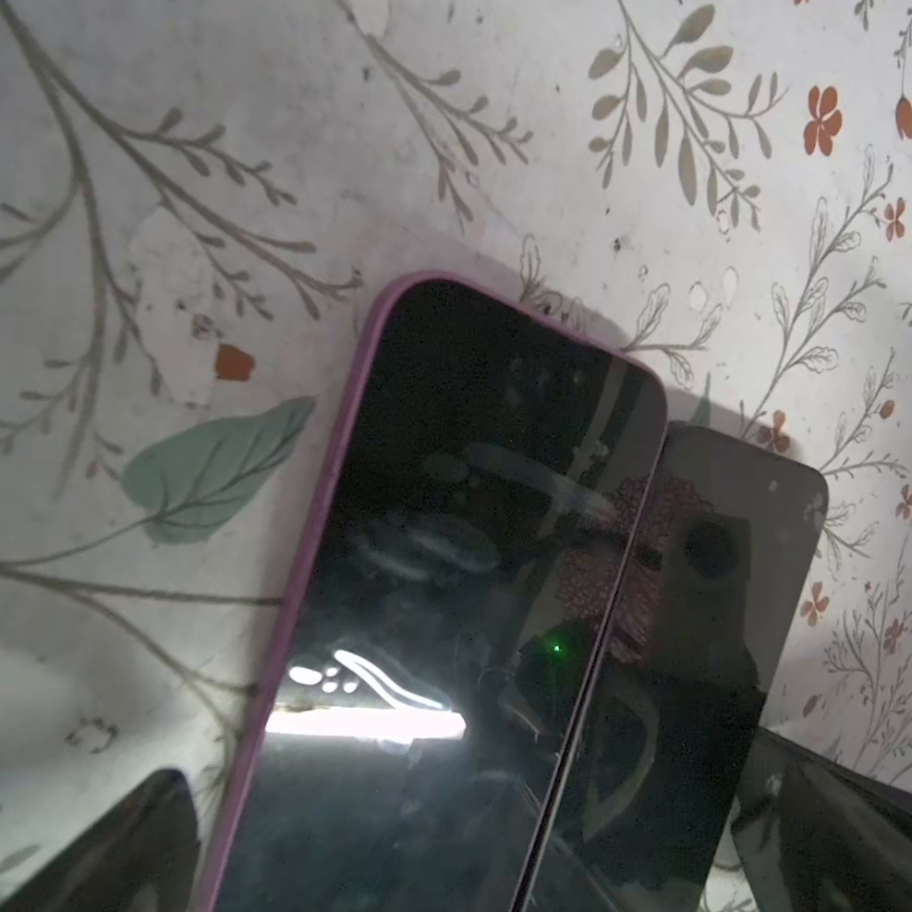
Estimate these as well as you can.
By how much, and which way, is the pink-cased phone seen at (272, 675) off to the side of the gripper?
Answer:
left 3.7 centimeters
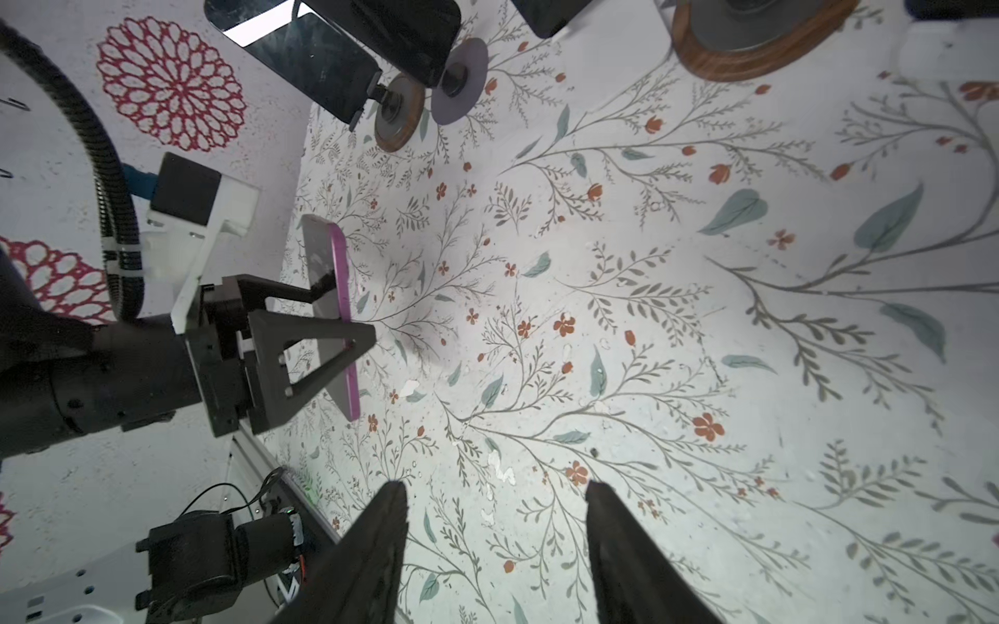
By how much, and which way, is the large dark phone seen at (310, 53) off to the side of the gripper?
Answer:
left 18.0 centimeters
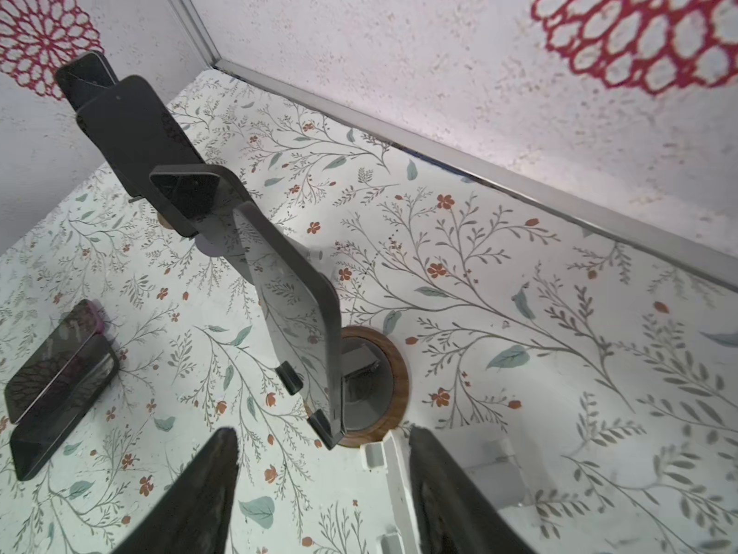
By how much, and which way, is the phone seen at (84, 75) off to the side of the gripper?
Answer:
left 25.8 centimeters
